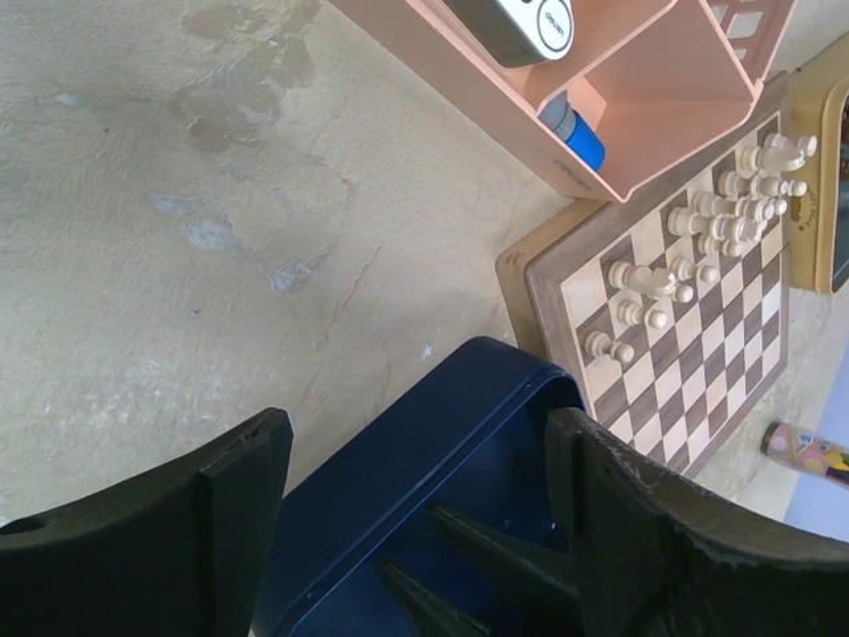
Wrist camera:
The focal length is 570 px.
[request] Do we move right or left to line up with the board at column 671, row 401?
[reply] right
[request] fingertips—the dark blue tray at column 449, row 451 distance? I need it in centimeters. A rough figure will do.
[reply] 11 centimeters
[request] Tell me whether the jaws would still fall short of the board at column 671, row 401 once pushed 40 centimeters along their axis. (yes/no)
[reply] no
